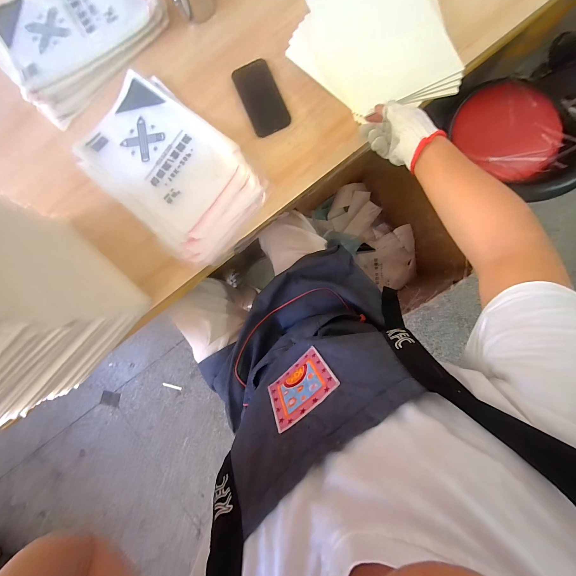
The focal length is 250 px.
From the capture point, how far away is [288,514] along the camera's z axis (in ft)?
0.64

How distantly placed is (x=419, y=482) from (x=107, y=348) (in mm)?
494

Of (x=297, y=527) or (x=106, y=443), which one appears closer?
(x=297, y=527)

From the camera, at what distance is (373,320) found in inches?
19.18

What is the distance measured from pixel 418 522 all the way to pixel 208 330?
0.48 m

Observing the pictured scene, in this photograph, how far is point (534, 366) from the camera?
18.6cm

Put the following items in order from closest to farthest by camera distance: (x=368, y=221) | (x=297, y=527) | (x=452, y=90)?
(x=297, y=527)
(x=452, y=90)
(x=368, y=221)

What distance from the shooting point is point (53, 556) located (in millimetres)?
212

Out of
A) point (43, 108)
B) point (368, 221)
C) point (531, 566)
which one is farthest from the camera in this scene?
point (368, 221)

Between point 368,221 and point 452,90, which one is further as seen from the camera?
point 368,221

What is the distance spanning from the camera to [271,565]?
18.0 cm

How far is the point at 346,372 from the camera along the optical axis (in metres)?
0.27

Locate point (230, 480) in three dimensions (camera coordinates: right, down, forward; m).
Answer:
(-0.058, 0.194, 0.258)

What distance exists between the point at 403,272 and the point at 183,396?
1.25 metres

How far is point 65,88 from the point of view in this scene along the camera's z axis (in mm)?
497

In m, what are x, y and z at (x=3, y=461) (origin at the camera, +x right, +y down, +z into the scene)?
(-1.395, 0.851, 1.245)

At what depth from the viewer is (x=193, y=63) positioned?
512 mm

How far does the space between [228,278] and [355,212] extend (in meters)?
0.66

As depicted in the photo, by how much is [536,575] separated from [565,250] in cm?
167.0

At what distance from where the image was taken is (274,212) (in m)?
0.51

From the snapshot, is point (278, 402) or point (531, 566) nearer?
point (531, 566)

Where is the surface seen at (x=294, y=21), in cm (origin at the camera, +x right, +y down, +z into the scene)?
(1.3, -52.8, 49.6)

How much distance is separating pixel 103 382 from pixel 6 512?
65.4 centimetres
